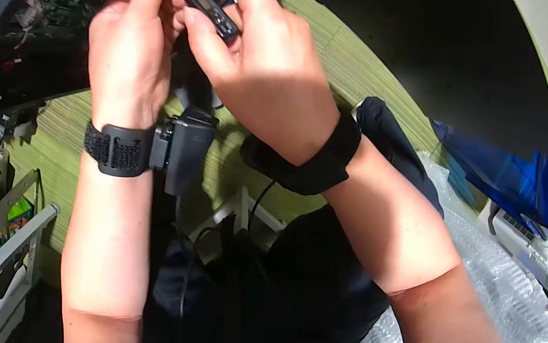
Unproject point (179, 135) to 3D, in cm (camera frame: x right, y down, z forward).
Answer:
(-6.5, -2.5, 17.8)

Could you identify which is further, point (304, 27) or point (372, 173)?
point (372, 173)

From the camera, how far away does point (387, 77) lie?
706mm

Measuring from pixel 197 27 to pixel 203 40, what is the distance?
0.45 inches

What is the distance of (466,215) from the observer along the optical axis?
21.27 inches

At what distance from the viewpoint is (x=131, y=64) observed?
5.29 inches

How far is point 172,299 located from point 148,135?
24.7 cm

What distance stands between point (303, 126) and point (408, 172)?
219mm

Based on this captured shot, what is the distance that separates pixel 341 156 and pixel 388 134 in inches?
9.64

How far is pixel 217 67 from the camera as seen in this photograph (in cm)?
15.2

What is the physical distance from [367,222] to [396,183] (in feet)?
0.126

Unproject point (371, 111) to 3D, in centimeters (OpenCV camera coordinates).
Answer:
(16.5, -10.0, 42.7)

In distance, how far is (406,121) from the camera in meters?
0.752

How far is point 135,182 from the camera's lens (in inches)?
7.04

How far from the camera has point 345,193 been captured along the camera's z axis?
18.0cm

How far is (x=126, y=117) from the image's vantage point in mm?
149

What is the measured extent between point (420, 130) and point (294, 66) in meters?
0.787

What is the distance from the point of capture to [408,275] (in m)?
0.215

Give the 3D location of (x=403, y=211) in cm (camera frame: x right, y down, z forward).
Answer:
(10.1, 3.1, 19.2)
